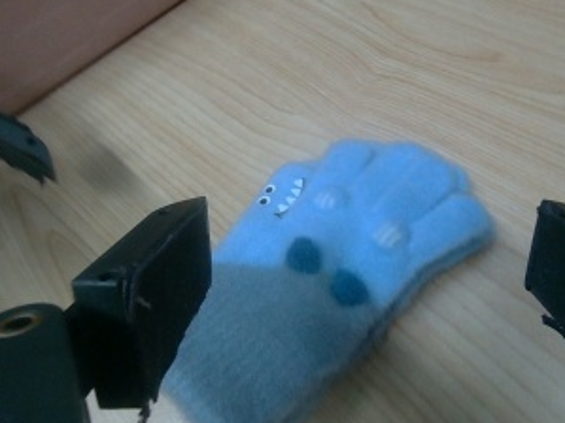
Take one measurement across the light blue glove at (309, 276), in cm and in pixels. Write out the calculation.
Real size: about 13.6 cm
Edge pixels: (178, 404), (435, 155)
Size in the image = sqrt((435 - 178)^2 + (404 - 155)^2) = 358 px
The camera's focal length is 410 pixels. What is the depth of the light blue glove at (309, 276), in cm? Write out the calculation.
Depth = focal length * real size / size in the image = 410 * 13.6 / 358 = 15.6 cm
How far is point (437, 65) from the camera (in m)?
0.225
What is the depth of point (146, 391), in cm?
6.9
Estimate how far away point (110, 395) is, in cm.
6.9
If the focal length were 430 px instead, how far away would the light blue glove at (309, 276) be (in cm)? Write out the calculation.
Depth = focal length * real size / size in the image = 430 * 13.6 / 358 = 16.3 cm
